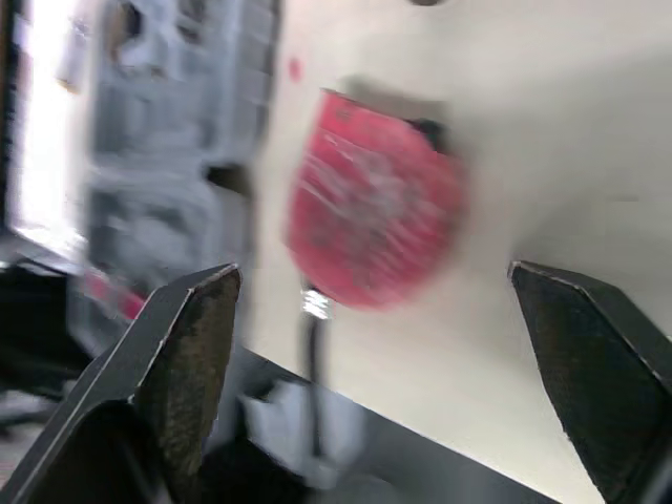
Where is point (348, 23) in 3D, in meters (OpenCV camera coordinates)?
(0.004, -0.085, 0.153)

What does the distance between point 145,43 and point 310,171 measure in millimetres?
195

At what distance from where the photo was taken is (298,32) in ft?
0.563

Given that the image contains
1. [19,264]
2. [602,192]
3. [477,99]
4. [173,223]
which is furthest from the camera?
[19,264]

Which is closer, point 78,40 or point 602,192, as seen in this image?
point 602,192

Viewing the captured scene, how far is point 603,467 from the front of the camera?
0.217 feet

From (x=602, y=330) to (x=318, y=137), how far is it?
9.2 centimetres

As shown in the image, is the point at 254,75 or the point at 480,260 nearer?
the point at 480,260

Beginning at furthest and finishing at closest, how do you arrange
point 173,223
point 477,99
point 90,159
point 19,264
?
1. point 19,264
2. point 90,159
3. point 173,223
4. point 477,99

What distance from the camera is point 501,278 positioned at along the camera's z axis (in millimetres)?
106

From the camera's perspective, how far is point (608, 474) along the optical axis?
0.213 feet

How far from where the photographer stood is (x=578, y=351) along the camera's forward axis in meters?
0.071

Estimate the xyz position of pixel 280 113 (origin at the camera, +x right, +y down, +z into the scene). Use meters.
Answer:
(-0.024, -0.060, 0.180)

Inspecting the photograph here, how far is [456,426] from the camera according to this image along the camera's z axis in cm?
11.7

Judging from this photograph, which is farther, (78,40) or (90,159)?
(78,40)

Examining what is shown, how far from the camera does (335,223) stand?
0.124 metres

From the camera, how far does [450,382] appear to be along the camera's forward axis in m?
0.118

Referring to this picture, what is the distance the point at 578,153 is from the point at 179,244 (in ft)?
0.641

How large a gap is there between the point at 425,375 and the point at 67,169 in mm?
445

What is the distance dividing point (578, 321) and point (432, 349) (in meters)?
0.055

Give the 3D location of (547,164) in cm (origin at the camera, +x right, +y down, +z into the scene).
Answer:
(5.2, -2.2, 10.1)

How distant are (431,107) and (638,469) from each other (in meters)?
0.103

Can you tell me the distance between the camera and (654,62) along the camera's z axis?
0.288ft
